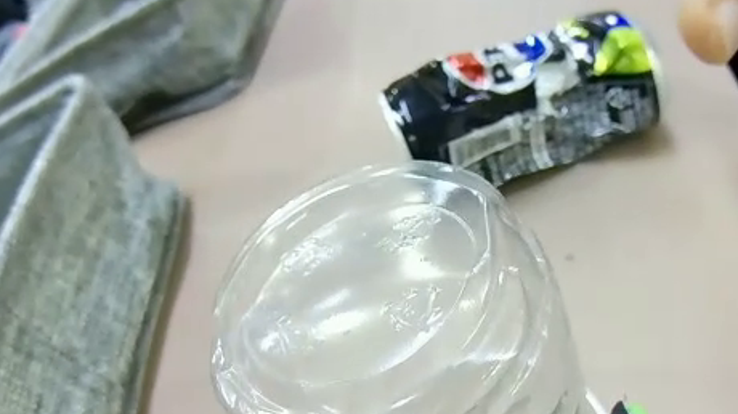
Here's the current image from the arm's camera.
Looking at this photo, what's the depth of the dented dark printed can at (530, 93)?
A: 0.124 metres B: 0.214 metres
B
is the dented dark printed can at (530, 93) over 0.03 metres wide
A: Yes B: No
A
